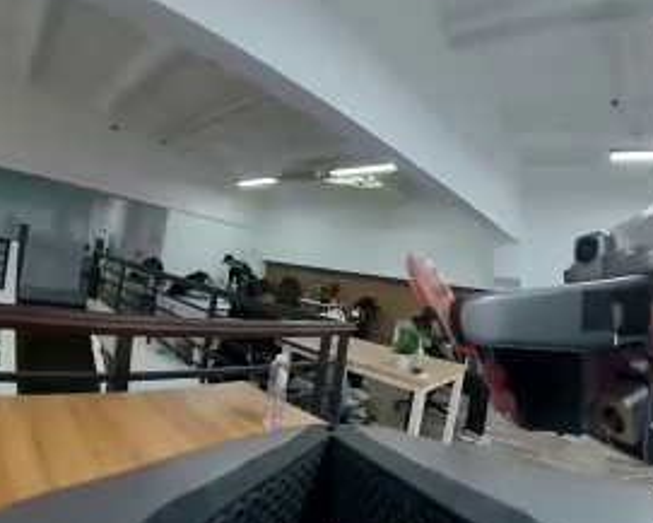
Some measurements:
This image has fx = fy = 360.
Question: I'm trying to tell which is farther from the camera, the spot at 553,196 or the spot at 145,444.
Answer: The spot at 553,196 is the farther one.

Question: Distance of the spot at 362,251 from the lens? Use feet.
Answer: 16.6 ft or so.

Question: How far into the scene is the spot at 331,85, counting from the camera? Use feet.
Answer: 4.6 ft, roughly.

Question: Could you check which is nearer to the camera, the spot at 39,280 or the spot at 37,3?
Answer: Going with the spot at 37,3.

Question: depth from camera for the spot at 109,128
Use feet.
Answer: Maybe 15.2 ft.

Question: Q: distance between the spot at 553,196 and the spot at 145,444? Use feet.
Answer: Approximately 13.4 ft.

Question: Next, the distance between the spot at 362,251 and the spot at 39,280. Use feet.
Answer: It's about 15.2 ft.

